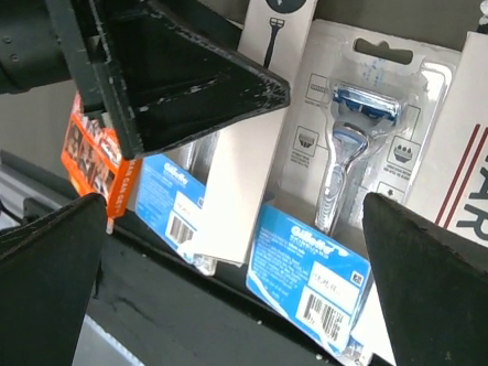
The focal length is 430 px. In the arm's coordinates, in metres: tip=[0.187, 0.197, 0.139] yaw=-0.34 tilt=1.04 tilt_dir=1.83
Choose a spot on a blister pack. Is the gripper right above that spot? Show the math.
Blister pack: at (344, 173)
Where the gripper would land: (392, 166)
Offset right in the image ≈ -0.026 m
Offset up in the image ≈ -0.006 m
Image right, in the arm's axes = (cos(yaw), sin(yaw)) = (cos(-0.34), sin(-0.34)) = (0.943, -0.333)
Image up, in the arm's axes = (-sin(yaw), cos(yaw)) = (0.333, 0.943)
Move = offset right · image right + offset up · image up = -0.026 · (0.943, -0.333) + (-0.006) · (0.333, 0.943) = (-0.027, 0.003) m
Target = tip + move = (0.187, 0.197) + (-0.027, 0.003) = (0.160, 0.200) m
Distance to move = √((-0.027)² + 0.003²) = 0.027 m
Lined up (within 0.02 m)? 0.027 ≥ 0.02, so no
